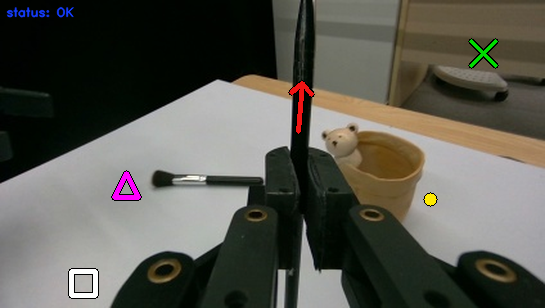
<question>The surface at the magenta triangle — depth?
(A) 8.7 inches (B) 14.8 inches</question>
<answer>(B)</answer>
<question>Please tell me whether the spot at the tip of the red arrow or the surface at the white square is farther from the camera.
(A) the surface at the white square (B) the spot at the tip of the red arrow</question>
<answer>(A)</answer>
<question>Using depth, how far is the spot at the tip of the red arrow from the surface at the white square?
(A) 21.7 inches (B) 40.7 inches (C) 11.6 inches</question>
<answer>(C)</answer>
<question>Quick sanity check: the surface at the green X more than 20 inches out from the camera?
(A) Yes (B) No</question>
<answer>(A)</answer>
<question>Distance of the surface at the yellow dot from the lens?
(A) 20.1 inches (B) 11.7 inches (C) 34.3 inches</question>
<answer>(B)</answer>
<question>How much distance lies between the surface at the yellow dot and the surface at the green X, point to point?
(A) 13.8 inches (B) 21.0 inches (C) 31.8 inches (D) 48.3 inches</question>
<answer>(D)</answer>
